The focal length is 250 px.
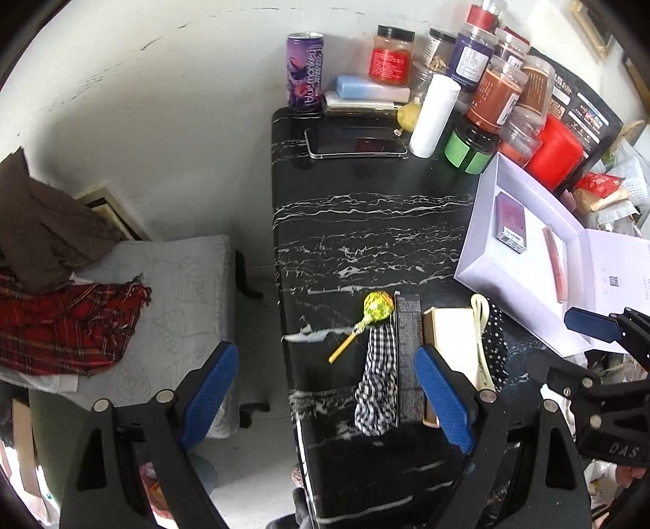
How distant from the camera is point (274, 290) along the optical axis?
100.2 centimetres

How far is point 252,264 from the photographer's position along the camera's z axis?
893 millimetres

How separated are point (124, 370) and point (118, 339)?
72mm

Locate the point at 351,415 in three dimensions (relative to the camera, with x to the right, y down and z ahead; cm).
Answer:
(2.4, 12.1, 19.1)

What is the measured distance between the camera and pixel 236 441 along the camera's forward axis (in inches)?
29.50

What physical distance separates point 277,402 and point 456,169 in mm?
897

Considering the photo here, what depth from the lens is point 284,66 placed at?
0.989 feet

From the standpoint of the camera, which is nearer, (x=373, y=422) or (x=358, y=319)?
(x=373, y=422)

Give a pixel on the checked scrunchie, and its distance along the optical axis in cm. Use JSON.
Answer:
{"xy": [378, 381], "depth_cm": 17.8}

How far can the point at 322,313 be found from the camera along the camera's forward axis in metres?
0.23

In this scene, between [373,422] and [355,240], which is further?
[355,240]

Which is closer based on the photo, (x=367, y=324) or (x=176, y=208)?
(x=367, y=324)

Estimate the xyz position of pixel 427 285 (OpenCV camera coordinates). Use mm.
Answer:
(107, 10, 244)

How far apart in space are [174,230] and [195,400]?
28.33 inches

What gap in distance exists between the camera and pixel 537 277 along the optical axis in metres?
0.25

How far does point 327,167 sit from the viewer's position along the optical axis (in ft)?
0.99

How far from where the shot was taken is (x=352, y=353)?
0.701ft

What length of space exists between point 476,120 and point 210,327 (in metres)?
0.61
